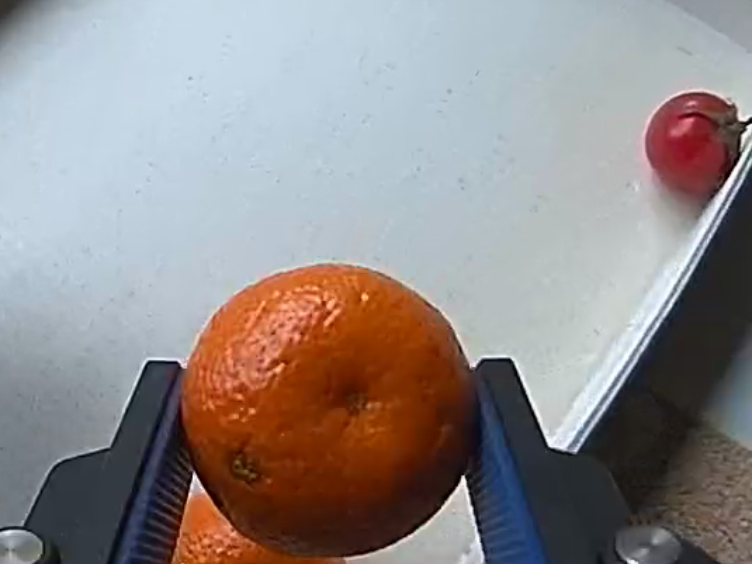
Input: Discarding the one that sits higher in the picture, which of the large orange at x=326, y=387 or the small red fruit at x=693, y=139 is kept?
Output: the large orange
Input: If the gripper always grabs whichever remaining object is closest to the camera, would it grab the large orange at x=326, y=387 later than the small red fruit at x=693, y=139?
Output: no
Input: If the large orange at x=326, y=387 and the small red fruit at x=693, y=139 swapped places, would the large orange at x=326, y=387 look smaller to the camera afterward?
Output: yes
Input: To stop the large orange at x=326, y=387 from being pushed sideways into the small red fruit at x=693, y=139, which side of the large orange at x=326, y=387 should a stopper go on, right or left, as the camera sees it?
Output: right
